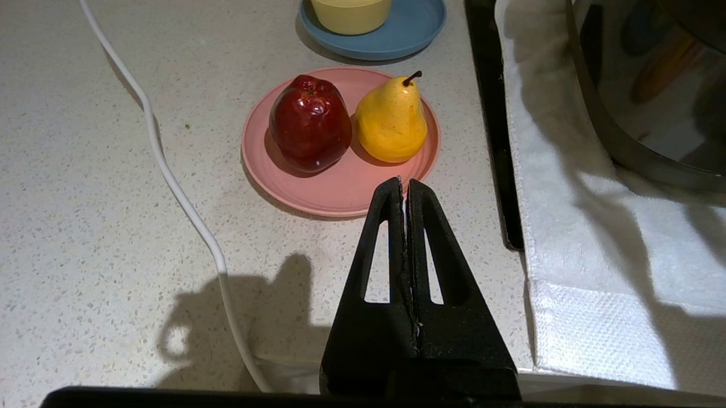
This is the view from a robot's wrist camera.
1. Can you measure the pink plate at <340, 186> to pixel <251, 252>? Reply in plain English.
About 0.104 meters, straight-line.
2. Can you measure pixel <606, 26> to pixel <195, 295>? Reply in plain English.
About 0.432 meters, straight-line.
3. Can you measure pixel <59, 146> to pixel <425, 63>? Reply in plain English.
About 0.429 meters, straight-line.
4. Can you measure pixel <706, 270> to pixel <663, 149>? Reply in plain English.
About 0.113 meters, straight-line.
